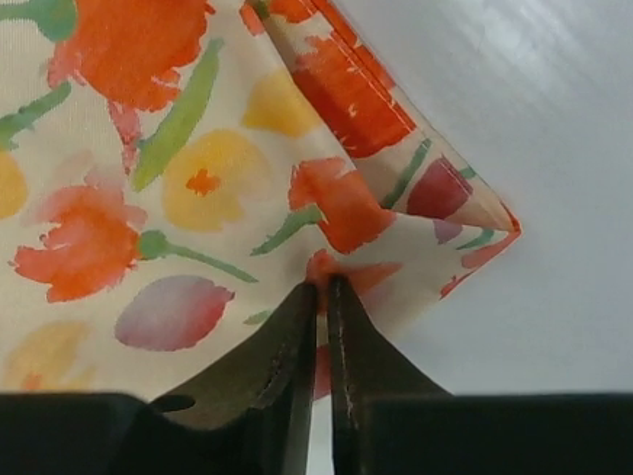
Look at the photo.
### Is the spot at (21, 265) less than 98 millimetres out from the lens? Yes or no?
No

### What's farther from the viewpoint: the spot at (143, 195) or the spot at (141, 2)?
spot at (143, 195)

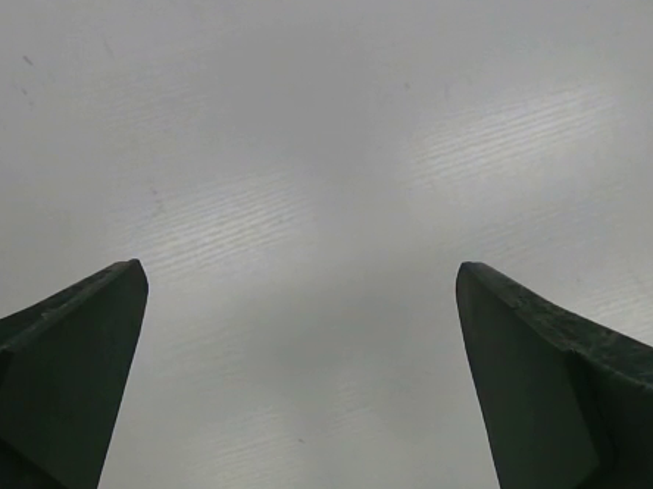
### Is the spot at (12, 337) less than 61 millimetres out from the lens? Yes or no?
No

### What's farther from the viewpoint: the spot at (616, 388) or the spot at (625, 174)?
spot at (625, 174)

